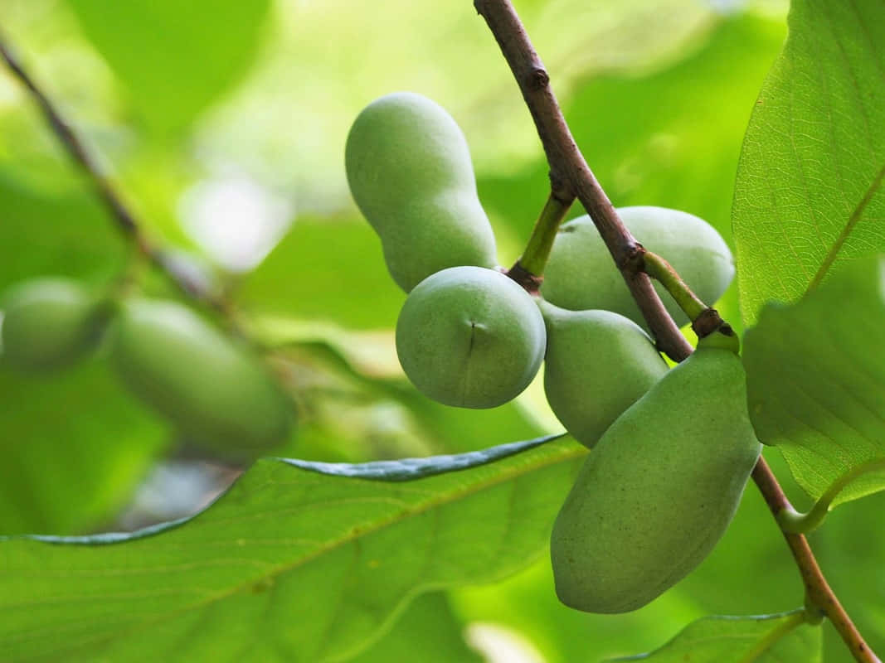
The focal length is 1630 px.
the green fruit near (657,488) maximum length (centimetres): 7.0
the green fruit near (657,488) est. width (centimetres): 3.6
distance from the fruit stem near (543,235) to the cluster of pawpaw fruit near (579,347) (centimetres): 3.1
